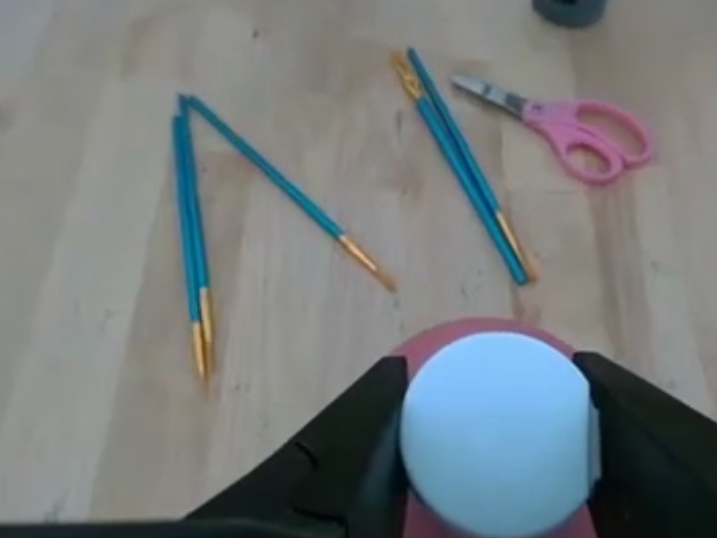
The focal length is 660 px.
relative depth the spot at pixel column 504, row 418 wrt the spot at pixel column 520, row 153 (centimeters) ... -29.0
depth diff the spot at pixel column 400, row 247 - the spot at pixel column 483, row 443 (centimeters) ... 26.4
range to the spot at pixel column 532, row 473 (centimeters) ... 8.2
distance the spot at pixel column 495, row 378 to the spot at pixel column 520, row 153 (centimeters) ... 30.8
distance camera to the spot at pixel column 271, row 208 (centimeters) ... 36.2
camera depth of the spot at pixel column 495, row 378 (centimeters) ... 8.8
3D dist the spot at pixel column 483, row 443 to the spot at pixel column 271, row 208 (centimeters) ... 29.0
